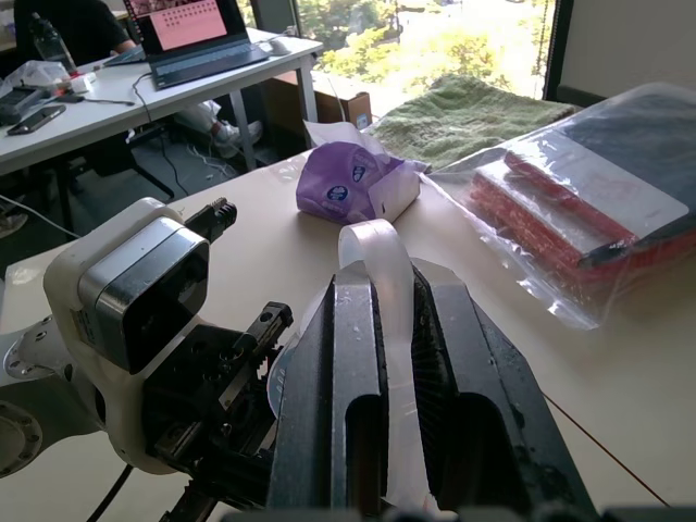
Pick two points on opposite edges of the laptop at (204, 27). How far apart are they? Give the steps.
Physical size ≈ 32.0 cm
Endpoints: (143, 45), (240, 17)
Size in pixels = √((240 - 143)² + (45 - 17)²) = 101 px
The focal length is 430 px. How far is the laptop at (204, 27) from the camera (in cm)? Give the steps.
Distance from the camera = focal length · physical size / size in pixels = 430 · 32.0 / 101 = 136.2 cm
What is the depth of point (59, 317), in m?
0.14
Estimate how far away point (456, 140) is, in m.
0.58
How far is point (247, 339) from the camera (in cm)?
18.2
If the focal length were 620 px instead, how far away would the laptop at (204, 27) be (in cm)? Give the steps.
Distance from the camera = focal length · physical size / size in pixels = 620 · 32.0 / 101 = 196.4 cm
